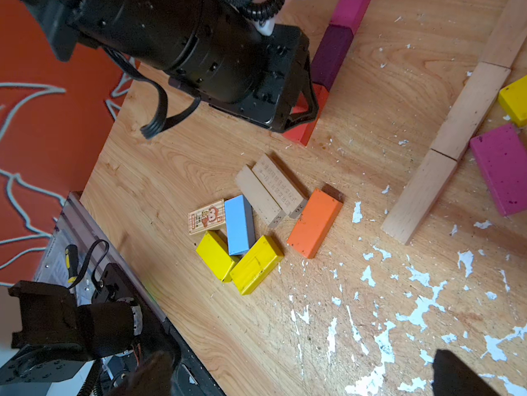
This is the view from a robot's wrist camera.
Would a gripper moving from the plain wood block at (412,207) to the magenta block at (508,171) need to go leftward in the frame?
a: yes b: no

b

Is it wrong to say the plain wood block at (412,207) isn't to the right of the magenta block at (508,171)?
a: no b: yes

a

